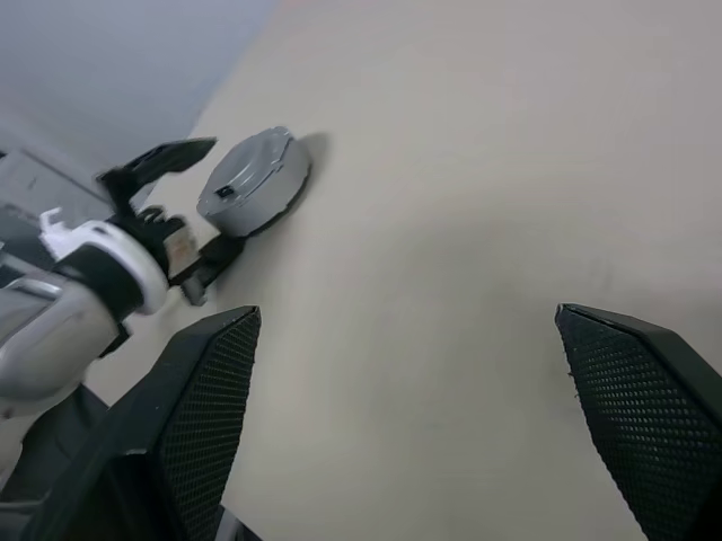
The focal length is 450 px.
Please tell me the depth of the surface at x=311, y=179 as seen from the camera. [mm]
As far as I can tell, the surface at x=311, y=179 is 343 millimeters from the camera.

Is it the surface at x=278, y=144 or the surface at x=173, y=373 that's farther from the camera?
Of the surface at x=278, y=144 and the surface at x=173, y=373, the one sitting further away is the surface at x=278, y=144.

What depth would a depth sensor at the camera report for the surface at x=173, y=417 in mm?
The surface at x=173, y=417 has a depth from the camera of 59 millimeters.

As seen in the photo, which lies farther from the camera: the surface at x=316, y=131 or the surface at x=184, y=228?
Between the surface at x=316, y=131 and the surface at x=184, y=228, the one lying at greater depth is the surface at x=316, y=131.

